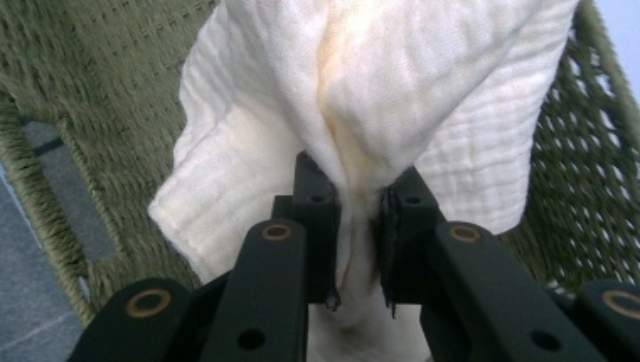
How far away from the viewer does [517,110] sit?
12.1 centimetres

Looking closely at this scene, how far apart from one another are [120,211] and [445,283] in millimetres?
212

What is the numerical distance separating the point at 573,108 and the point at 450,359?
0.165 m

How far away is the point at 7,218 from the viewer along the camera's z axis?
870 millimetres

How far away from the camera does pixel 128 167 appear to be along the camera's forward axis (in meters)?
0.260

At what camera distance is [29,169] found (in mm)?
169

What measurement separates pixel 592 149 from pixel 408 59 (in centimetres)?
14.7

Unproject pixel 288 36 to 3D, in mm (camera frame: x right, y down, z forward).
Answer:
(-8, -37, 93)

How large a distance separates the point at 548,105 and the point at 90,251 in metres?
0.254

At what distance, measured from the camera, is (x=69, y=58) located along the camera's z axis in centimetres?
24.8

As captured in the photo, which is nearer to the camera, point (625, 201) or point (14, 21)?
point (625, 201)

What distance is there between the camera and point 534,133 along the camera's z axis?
22.1cm

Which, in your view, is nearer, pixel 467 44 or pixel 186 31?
pixel 467 44

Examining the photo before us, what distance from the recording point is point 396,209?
0.087m

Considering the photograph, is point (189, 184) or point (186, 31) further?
point (186, 31)

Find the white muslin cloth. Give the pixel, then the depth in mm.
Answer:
[373,95], 91 mm

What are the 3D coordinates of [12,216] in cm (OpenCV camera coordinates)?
(-73.0, 8.4, 87.0)

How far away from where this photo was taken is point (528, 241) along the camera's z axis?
26.8 cm
